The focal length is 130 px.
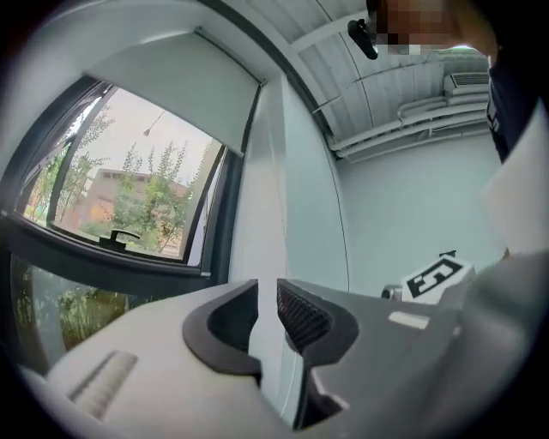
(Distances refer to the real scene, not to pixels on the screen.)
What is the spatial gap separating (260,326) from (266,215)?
29.0 cm

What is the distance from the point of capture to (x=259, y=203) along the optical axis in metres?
0.39

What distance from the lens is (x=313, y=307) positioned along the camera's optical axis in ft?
0.20

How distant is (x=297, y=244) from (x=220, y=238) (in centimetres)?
25.4

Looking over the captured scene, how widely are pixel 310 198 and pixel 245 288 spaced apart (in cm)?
41.6

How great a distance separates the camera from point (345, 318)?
0.04 m

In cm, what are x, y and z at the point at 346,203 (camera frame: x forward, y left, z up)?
(155.8, -99.8, 18.1)

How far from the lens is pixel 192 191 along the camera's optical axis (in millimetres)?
549

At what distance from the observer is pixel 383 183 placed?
1.32 meters

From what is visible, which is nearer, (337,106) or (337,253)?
(337,253)

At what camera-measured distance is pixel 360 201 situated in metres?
1.45

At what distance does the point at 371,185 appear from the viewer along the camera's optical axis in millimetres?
1421

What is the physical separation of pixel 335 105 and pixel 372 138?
64.8 cm

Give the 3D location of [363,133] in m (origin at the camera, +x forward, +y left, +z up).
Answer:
(1.229, -1.134, 1.037)

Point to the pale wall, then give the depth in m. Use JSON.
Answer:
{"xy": [257, 256], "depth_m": 0.337}

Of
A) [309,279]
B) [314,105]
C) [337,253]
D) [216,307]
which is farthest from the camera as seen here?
[314,105]

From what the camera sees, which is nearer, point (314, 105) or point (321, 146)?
point (321, 146)

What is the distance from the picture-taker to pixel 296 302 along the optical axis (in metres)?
0.08
